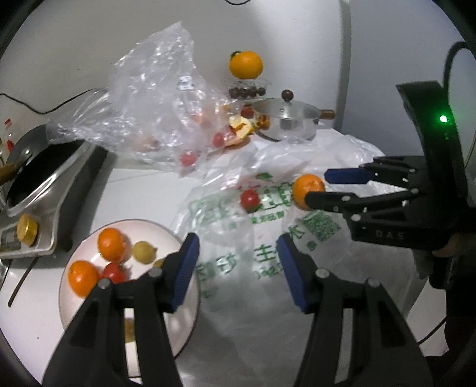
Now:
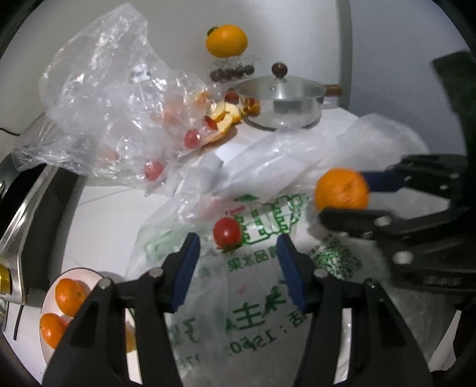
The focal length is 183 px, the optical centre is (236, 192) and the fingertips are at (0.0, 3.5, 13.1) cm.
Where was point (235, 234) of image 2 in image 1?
[256, 200]
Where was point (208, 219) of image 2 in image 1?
[238, 189]
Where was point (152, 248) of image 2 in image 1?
[197, 205]
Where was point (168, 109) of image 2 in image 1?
[205, 114]
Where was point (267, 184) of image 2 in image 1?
[279, 169]
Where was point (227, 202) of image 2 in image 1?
[251, 179]
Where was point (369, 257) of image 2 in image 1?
[345, 224]
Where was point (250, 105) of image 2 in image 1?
[262, 120]
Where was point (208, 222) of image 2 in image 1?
[237, 191]
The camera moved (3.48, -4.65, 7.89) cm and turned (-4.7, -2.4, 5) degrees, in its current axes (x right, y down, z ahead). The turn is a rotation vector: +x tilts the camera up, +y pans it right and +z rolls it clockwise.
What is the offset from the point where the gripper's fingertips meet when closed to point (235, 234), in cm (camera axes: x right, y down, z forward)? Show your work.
In image 1: (256, 200)
Lens distortion: small
Corrected for the turn = (256, 200) rotated by (4.7, 2.4, -5) degrees = (264, 183)
Disparity in y = 183 − 234 = -51 px
Pixels from centre = 183 − 192 = -9 px
Depth = (focal length × move down − pixels from centre × move ahead) / disparity = (183 × (-4.65) − (-9) × 7.89) / (-51) = (-850.95 − (-71.01)) / (-51) = -779.94 / (-51) = 15.3 cm
Right of the camera = (x − centre x) × depth / focal length = (235 − 236) × 15.3 / 183 = -0.1 cm
Down from the camera = (y − centre y) × depth / focal length = (234 − 192) × 15.3 / 183 = 3.5 cm
Offset = (right, down, depth) − fingertips = (-0.1, 3.5, 15.3) − (0.0, 3.5, 13.1) = (-0.1, 0.0, 2.2) cm
Between the fingers? no
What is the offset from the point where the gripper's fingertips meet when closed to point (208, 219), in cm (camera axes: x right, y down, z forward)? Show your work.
In image 1: (238, 189)
Lens distortion: small
Corrected for the turn = (238, 189) rotated by (4.7, 2.4, -5) degrees = (245, 173)
Disparity in y = 173 − 219 = -46 px
Pixels from centre = 173 − 192 = -19 px
Depth = (focal length × move down − pixels from centre × move ahead) / disparity = (183 × (-4.65) − (-19) × 7.89) / (-46) = (-850.95 − (-149.91)) / (-46) = -701.04 / (-46) = 15.2 cm
Right of the camera = (x − centre x) × depth / focal length = (208 − 236) × 15.2 / 183 = -2.3 cm
Down from the camera = (y − centre y) × depth / focal length = (219 − 192) × 15.2 / 183 = 2.2 cm
Offset = (right, down, depth) − fingertips = (-2.3, 2.2, 15.2) − (0.0, 3.5, 13.1) = (-2.3, -1.3, 2.1) cm
Between the fingers? no
